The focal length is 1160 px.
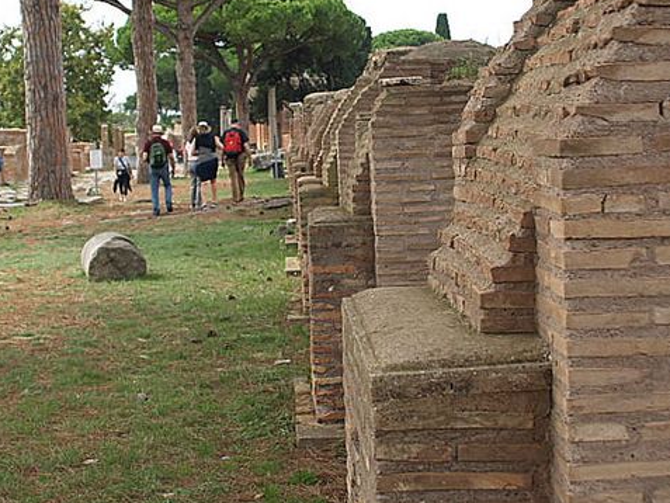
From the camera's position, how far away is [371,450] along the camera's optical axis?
261 centimetres

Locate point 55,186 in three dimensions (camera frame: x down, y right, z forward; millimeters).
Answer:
(-1097, -4661, 19417)

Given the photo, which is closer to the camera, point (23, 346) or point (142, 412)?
point (142, 412)

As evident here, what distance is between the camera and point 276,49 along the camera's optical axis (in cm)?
3850

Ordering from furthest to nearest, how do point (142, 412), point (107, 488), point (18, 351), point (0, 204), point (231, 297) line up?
1. point (0, 204)
2. point (231, 297)
3. point (18, 351)
4. point (142, 412)
5. point (107, 488)

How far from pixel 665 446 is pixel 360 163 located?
12.5 feet

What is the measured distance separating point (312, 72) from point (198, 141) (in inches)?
997

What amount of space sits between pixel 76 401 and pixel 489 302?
15.2 feet

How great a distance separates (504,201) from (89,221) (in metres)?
15.4

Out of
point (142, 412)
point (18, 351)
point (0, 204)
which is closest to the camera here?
point (142, 412)

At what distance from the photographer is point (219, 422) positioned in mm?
6263

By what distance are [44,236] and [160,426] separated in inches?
408

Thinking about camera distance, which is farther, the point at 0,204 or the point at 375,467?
the point at 0,204

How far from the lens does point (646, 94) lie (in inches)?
93.4

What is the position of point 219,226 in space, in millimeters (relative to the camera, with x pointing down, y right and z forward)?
(-346, -1595, 16120)

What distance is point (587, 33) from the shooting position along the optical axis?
106 inches

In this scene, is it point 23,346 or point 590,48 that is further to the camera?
point 23,346

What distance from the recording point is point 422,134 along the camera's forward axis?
18.2 ft

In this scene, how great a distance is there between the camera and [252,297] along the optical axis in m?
10.2

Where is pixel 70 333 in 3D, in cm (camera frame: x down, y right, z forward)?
(63, -202, 899)

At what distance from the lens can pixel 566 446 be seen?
2.43 metres

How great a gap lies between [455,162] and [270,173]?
28.4 m

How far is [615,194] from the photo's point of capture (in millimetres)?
2380
